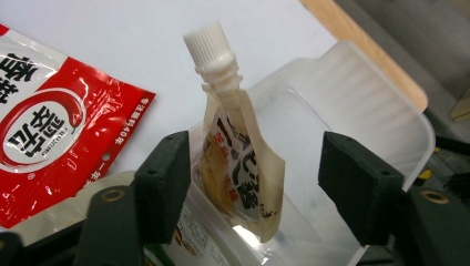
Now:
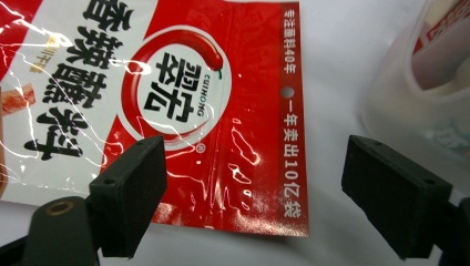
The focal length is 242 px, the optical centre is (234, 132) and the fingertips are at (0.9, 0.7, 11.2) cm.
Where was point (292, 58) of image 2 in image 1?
[125, 133]
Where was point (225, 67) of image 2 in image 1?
[80, 126]
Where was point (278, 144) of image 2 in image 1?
[77, 188]
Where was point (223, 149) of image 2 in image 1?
[43, 183]
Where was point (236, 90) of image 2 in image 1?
[77, 145]
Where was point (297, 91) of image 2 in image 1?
[111, 158]
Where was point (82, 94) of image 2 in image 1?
out of view
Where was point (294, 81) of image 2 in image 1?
[115, 150]
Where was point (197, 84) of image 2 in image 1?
[54, 133]
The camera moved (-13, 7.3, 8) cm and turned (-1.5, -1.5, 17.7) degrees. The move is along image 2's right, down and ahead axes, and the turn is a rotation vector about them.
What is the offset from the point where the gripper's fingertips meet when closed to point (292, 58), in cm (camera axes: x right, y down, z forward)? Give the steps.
In image 1: (125, 133)
Lens distortion: small
Corrected for the turn = (125, 133) rotated by (1.5, 1.5, -17.7) degrees = (137, 159)
Shift in x = 137 - 292 = -155 px
Pixels from centre = 137 - 234 = -97 px
Depth = (focal length × move right - pixels from centre × move ahead) / shift = (242 × (-13) - (-97) × 8) / (-155) = (-3146 - (-776)) / (-155) = -2370 / (-155) = 15.3 cm
Right of the camera = (x - centre x) × depth / focal length = (292 - 234) × 15.3 / 242 = 3.7 cm
Down from the camera = (y - centre y) × depth / focal length = (58 - 132) × 15.3 / 242 = -4.7 cm
From the fingertips = (right, down, depth) - fingertips = (3.7, -4.7, 15.3) - (0.9, 0.7, 11.2) = (2.8, -5.4, 4.1) cm
Between the fingers? no
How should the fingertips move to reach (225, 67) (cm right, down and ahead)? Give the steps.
In image 1: (80, 126)
Lens distortion: small
Corrected for the turn = (80, 126) rotated by (1.5, 1.5, -17.7) degrees = (93, 165)
Shift in x = 93 - 225 = -132 px
Pixels from centre = 93 - 234 = -141 px
Depth = (focal length × move right - pixels from centre × move ahead) / shift = (242 × (-13) - (-141) × 8) / (-132) = (-3146 - (-1128)) / (-132) = -2018 / (-132) = 15.3 cm
Right of the camera = (x - centre x) × depth / focal length = (225 - 234) × 15.3 / 242 = -0.6 cm
Down from the camera = (y - centre y) × depth / focal length = (67 - 132) × 15.3 / 242 = -4.1 cm
From the fingertips = (right, down, depth) - fingertips = (-0.6, -4.1, 15.3) - (0.9, 0.7, 11.2) = (-1.5, -4.8, 4.1) cm
Between the fingers? no
